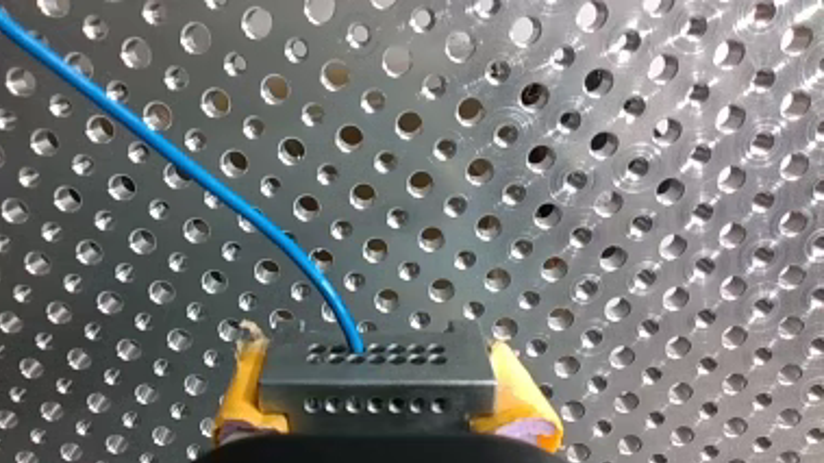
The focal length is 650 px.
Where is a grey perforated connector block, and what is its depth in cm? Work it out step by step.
Pixel: (412, 385)
Opposite edges: (261, 380), (492, 377)
Apparent size = sqrt((492 - 261)^2 + (380 - 377)^2) = 231 px
Real size: about 4.2 cm
Distance from the camera = focal length * real size / apparent size = 650 * 4.2 / 231 = 11.8 cm
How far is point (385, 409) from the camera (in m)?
0.120
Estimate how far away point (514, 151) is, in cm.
21.6
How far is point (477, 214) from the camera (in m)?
0.225
